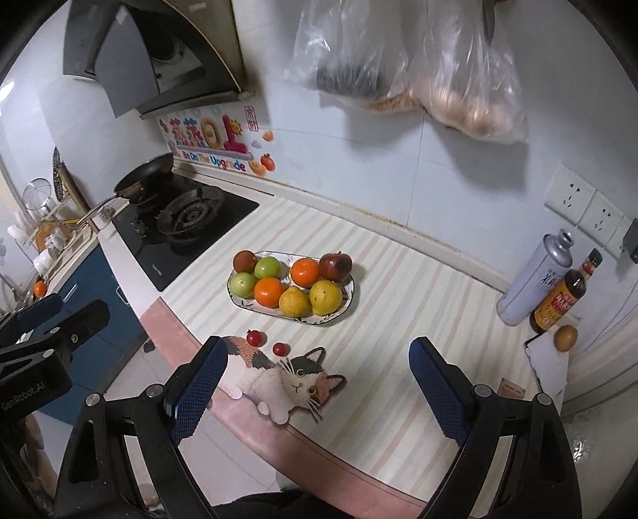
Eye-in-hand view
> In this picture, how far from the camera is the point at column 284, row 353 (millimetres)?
The estimated depth of the point at column 284, row 353 from the camera is 440 millimetres.
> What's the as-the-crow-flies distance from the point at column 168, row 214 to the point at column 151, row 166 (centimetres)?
Between the point at column 168, row 214 and the point at column 151, row 166, the distance is 43.6 centimetres.
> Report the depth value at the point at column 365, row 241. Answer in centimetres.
Relative to the camera, the point at column 365, row 241 sits at a depth of 61.4 centimetres.
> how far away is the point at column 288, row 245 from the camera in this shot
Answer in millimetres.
The estimated depth of the point at column 288, row 245 from the camera is 628 millimetres.
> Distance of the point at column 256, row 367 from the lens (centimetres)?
The z-distance from the camera to the point at column 256, row 367 is 43.6 centimetres.
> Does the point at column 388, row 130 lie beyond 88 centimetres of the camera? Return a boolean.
false
